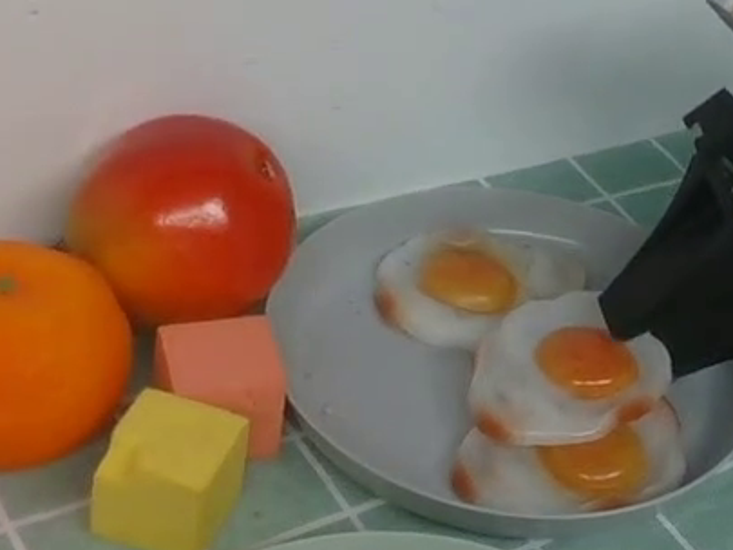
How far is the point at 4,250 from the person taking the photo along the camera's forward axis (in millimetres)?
577

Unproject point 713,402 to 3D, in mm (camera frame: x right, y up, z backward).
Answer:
(134, -51, -629)

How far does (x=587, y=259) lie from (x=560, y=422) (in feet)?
0.386

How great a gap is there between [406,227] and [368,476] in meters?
0.152

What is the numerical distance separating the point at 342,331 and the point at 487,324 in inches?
2.20

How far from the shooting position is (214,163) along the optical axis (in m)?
0.601

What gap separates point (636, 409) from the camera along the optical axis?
0.608 m

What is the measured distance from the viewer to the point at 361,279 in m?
0.670

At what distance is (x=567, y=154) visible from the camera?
29.80 inches

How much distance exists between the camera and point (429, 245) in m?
0.684

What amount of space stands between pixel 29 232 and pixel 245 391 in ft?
0.404

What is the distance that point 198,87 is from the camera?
2.098 ft

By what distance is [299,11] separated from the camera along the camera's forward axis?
63.9 centimetres

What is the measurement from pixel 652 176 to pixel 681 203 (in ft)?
0.630

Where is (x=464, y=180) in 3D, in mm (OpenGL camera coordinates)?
(43, 42, -736)

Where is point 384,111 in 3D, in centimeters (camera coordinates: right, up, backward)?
(0.7, 6.8, -68.7)

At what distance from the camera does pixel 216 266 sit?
1.956ft
